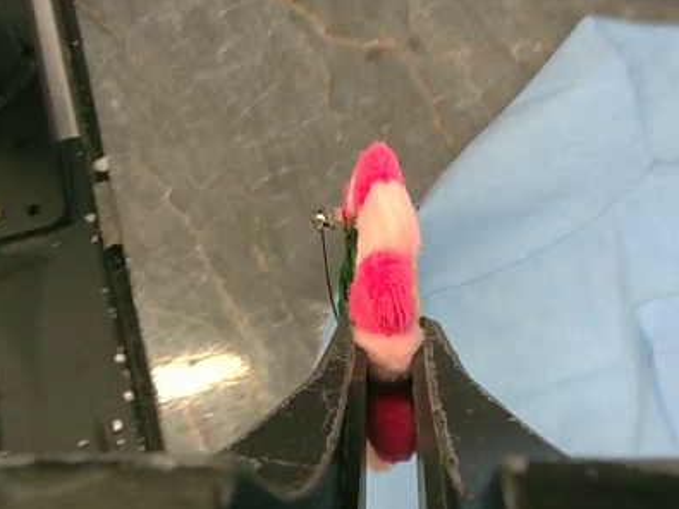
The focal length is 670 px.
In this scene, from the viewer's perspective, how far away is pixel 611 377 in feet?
1.03

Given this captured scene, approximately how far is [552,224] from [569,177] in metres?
0.03

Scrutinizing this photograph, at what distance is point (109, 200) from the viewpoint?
0.36m

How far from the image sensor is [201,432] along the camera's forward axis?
1.045 feet

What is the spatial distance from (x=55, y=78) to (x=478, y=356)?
27.5 cm

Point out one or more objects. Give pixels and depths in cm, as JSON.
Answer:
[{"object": "brooch", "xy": [380, 282], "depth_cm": 12.1}]

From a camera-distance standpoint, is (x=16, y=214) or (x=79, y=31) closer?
(x=16, y=214)

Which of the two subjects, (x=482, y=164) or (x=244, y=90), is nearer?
(x=482, y=164)

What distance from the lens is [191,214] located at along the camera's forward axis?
35.7 cm

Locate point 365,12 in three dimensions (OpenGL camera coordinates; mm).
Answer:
(16, 146, -403)

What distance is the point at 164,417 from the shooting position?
32.1 centimetres

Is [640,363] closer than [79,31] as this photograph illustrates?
Yes

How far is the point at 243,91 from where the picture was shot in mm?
383

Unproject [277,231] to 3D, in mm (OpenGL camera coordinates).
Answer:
(-31, 12, -354)

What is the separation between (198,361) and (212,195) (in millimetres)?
88

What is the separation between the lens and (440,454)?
0.258 ft

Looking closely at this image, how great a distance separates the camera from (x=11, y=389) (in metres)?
0.32

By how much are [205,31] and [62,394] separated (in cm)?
21.4
